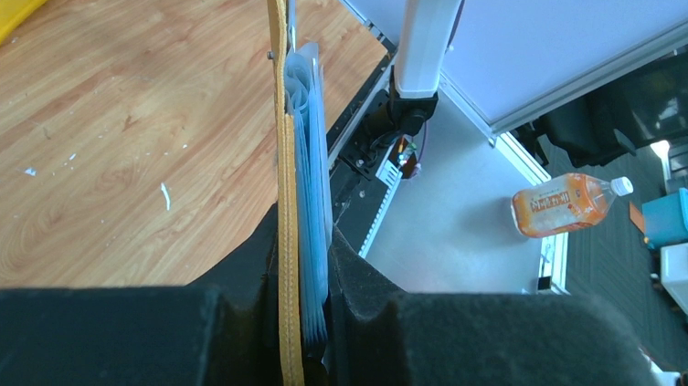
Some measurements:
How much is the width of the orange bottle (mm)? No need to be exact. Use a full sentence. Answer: The real width of the orange bottle is roughly 101 millimeters.
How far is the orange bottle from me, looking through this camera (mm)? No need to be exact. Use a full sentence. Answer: The z-distance from the camera to the orange bottle is 727 millimeters.
